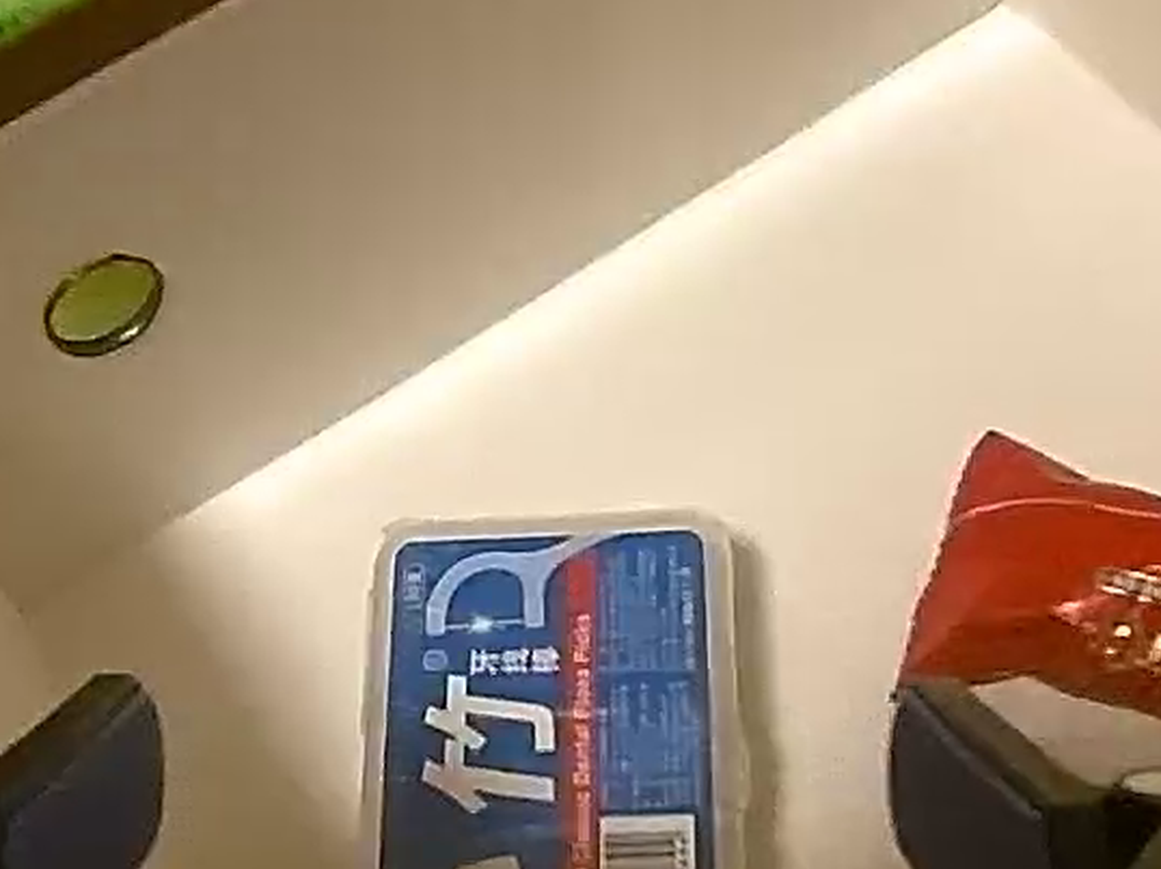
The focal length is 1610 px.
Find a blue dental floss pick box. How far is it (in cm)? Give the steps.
Position in the image: (564, 768)
Edge pixels: (376, 769), (728, 769)
Size in pixels = 728 − 376 = 352 px
Actual size ≈ 5.1 cm
Depth = focal length × actual size / size in pixels = 1610 × 5.1 / 352 = 23.3 cm
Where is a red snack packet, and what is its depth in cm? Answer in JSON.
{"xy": [1125, 607], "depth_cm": 23.4}
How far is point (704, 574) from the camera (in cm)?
24.4
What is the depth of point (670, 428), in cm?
29.3
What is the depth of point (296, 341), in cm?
27.8
